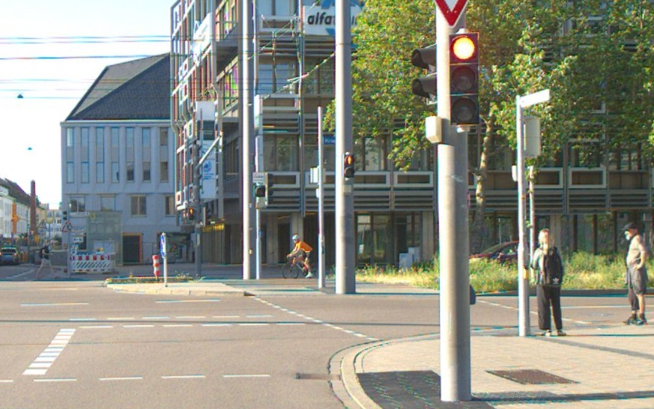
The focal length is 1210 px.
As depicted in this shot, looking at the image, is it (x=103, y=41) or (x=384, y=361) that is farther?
(x=103, y=41)

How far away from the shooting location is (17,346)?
54.5ft

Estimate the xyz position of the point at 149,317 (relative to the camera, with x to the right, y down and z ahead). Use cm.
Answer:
(-334, 202, 2254)

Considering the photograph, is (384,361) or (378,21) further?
(378,21)

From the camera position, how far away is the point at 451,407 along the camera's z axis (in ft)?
36.0

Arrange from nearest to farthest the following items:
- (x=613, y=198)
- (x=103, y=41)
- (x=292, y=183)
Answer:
(x=103, y=41)
(x=292, y=183)
(x=613, y=198)

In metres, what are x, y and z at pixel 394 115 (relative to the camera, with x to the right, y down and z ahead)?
(3.38, -4.31, 62.39)

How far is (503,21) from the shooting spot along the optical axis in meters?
61.9

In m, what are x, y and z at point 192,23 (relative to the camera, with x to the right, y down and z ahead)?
(-8.56, -10.99, 76.84)

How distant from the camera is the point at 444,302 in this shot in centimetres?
2683

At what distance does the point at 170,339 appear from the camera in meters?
18.0

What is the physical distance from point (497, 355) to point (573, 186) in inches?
2215

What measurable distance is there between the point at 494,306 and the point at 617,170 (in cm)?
4772

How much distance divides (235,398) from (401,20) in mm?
50586

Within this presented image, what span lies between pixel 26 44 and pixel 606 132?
4379cm

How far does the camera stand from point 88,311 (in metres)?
23.6

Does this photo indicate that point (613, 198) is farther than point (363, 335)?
Yes

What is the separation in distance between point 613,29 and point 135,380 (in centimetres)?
6277

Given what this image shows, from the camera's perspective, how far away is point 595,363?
47.1 feet

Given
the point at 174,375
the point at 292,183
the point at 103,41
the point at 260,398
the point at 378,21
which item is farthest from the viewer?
the point at 292,183

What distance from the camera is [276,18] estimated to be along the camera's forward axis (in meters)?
65.9

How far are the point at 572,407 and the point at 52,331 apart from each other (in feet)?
35.2

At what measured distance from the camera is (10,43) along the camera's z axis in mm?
33275
